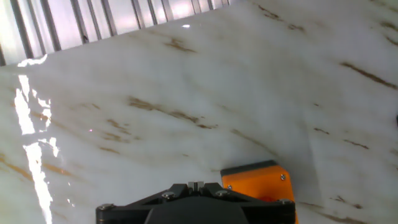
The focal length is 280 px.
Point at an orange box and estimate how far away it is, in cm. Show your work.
Pixel: (258, 185)
Opposite edges: (221, 180), (290, 181)
Apparent size = sqrt((290 - 221)**2 + (181 - 180)**2) = 69 px
Physical size ~ 8.1 cm
Depth = focal length * physical size / apparent size = 280 * 8.1 / 69 = 32.9 cm
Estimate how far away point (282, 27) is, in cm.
38.1
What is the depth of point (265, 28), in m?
0.38
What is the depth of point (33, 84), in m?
0.38
